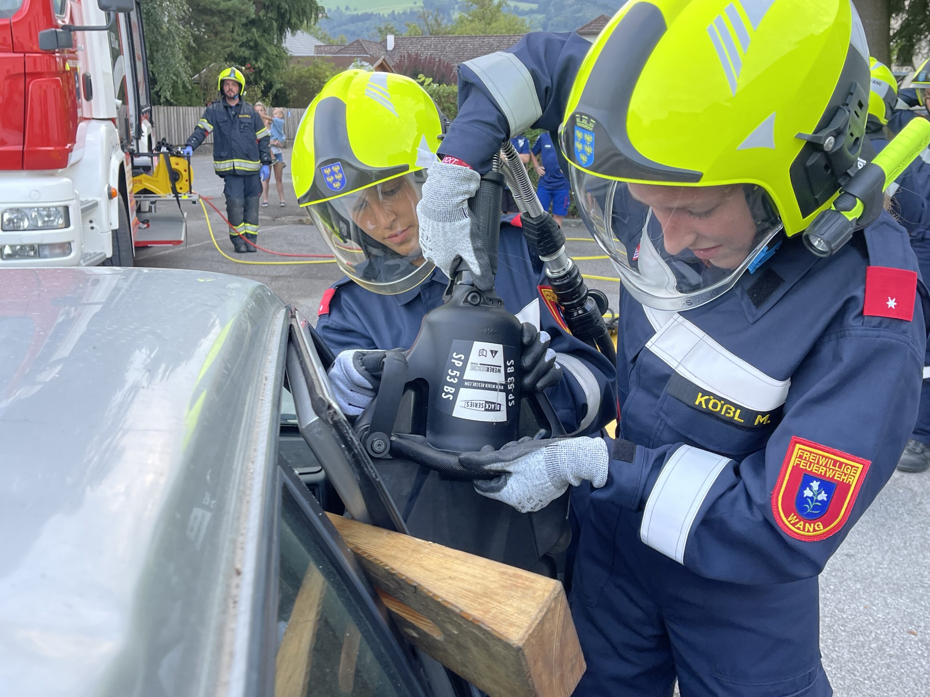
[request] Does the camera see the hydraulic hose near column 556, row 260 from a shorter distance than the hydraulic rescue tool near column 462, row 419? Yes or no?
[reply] no
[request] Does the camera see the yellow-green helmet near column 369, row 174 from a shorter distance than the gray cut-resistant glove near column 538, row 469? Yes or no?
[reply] no
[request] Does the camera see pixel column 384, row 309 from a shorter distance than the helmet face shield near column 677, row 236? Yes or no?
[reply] no
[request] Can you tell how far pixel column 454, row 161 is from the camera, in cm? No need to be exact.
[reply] 131 cm
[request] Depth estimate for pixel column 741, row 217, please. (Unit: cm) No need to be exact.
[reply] 111 cm
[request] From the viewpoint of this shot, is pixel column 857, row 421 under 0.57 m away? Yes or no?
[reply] no
